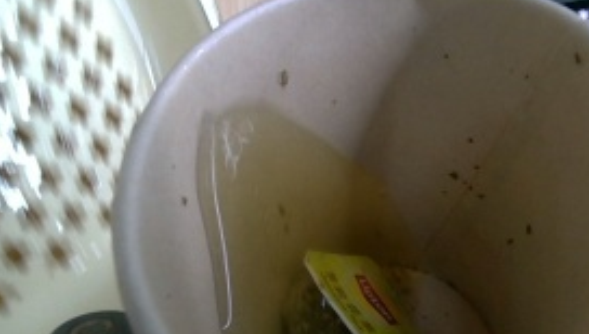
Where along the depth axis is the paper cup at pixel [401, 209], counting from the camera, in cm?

15.7 centimeters

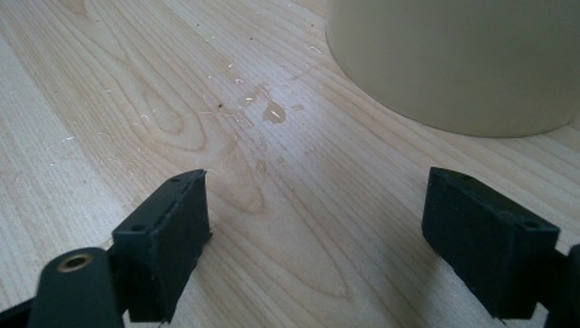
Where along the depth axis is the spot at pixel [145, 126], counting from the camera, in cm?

12.5 centimeters

